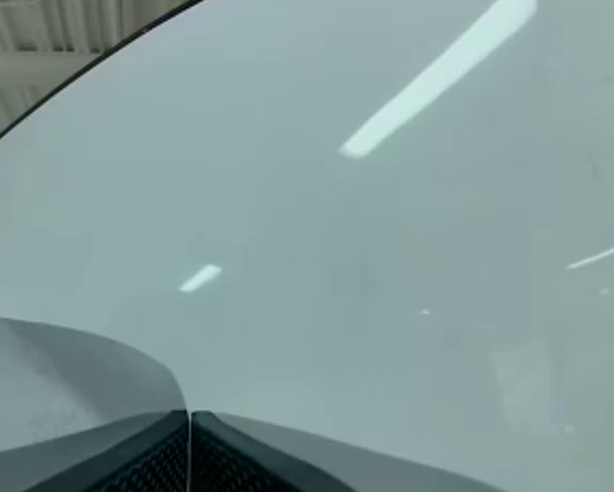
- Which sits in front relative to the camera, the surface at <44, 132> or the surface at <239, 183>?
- The surface at <239, 183>
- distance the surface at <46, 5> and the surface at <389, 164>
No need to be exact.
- 194 centimeters
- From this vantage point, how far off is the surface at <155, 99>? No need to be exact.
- 28 centimeters
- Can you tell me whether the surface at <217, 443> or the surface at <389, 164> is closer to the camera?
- The surface at <217, 443>
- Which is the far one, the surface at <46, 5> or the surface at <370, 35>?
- The surface at <46, 5>
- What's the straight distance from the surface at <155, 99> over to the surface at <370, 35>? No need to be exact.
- 20 centimeters
